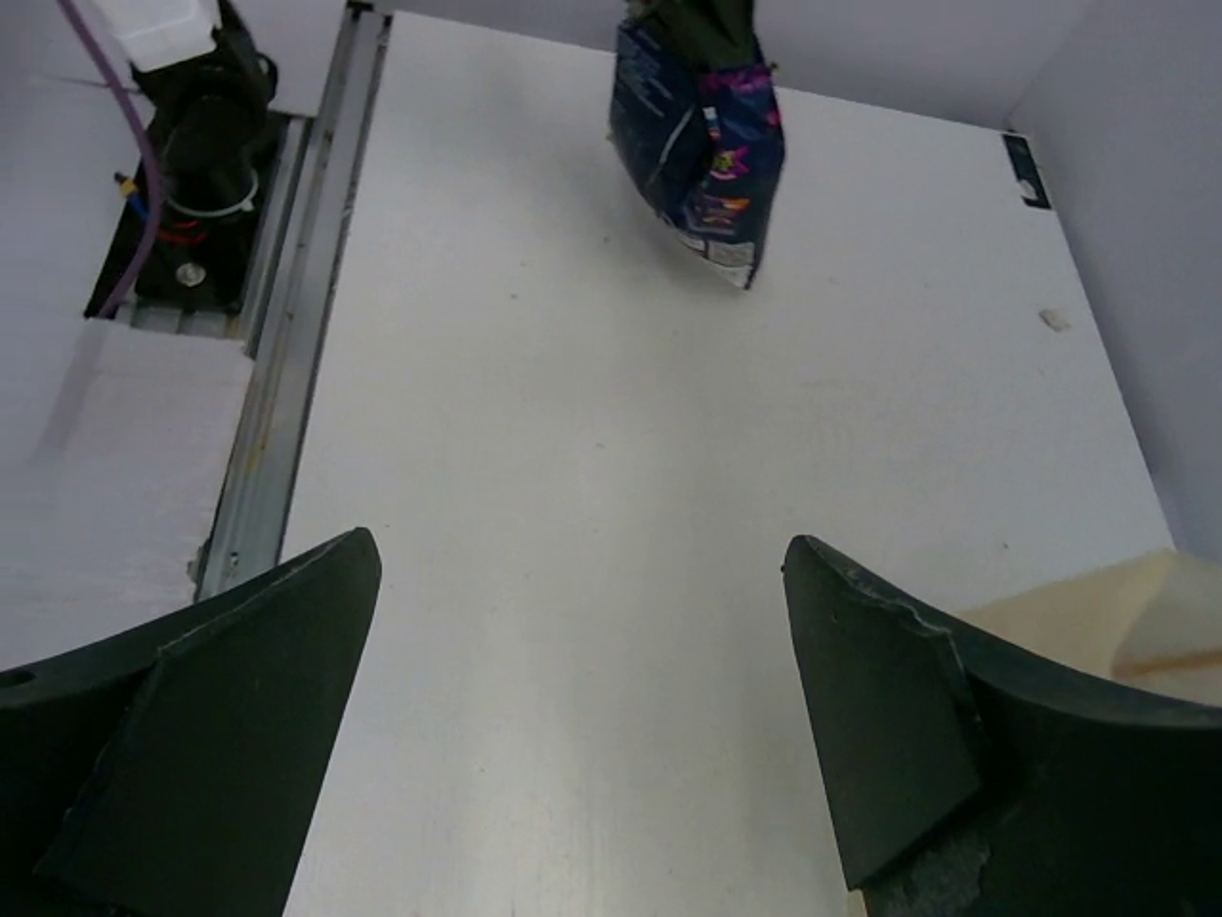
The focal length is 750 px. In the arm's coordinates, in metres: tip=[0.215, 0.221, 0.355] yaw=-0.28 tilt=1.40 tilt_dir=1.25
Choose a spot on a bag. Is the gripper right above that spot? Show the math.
Bag: pixel (697, 134)
Spot straight below the gripper: (466, 770)
Gap right in the picture ≈ 0.104 m
Gap up in the picture ≈ 0.381 m
Picture right, in the arm's axes = (cos(yaw), sin(yaw)) = (cos(-0.28), sin(-0.28)) = (0.961, -0.276)
Picture up, in the arm's axes = (-sin(yaw), cos(yaw)) = (0.276, 0.961)
Move = gap right · picture right + gap up · picture up = 0.104 · (0.961, -0.276) + 0.381 · (0.276, 0.961) = (0.205, 0.337) m
New position = tip + move = (0.215, 0.221) + (0.205, 0.337) = (0.420, 0.558) m
Length of the move = √(0.205² + 0.337²) = 0.394 m
Lined up (within 0.02 m)? 0.394 ≥ 0.02, so no
